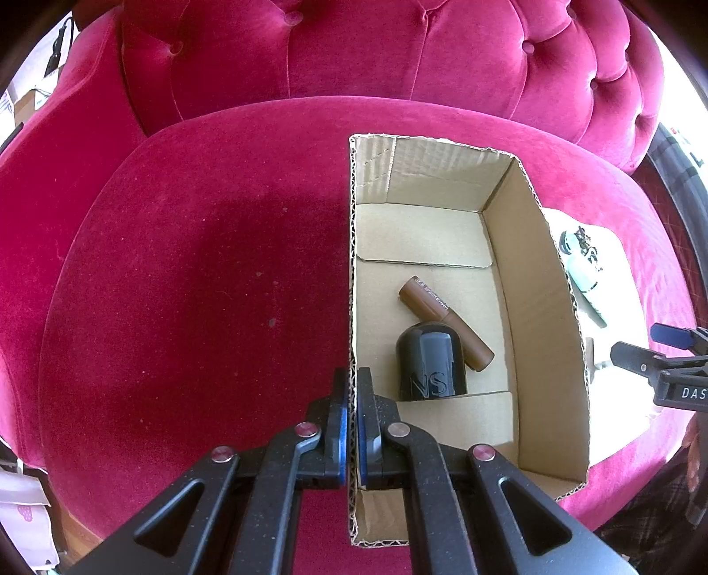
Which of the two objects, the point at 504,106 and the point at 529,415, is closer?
the point at 529,415

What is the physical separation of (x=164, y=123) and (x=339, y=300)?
45.2cm

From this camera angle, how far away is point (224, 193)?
22.2 centimetres

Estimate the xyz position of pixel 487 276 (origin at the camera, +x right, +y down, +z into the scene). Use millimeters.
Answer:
(103, -23, 187)

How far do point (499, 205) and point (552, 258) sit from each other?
0.244 ft

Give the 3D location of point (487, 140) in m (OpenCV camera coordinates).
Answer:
(0.173, -0.208, 0.265)

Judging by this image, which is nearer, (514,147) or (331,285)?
(331,285)

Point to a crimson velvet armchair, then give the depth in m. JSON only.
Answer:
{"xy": [199, 309], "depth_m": 0.177}

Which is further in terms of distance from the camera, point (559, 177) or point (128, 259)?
point (559, 177)

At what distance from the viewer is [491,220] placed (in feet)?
0.635

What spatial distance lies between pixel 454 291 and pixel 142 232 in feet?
0.931

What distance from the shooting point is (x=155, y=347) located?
16.4 centimetres

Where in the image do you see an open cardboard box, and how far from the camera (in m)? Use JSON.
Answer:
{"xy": [549, 336], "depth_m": 0.127}

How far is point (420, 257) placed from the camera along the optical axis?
7.50 inches

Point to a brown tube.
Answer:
(445, 320)

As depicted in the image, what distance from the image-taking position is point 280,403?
15.5 cm

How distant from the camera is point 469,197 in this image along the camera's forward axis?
0.190 metres

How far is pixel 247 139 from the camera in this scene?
0.258 meters

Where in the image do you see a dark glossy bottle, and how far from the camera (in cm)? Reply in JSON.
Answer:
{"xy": [432, 361], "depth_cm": 13.3}

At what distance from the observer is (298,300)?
181mm

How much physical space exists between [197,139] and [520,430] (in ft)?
1.467
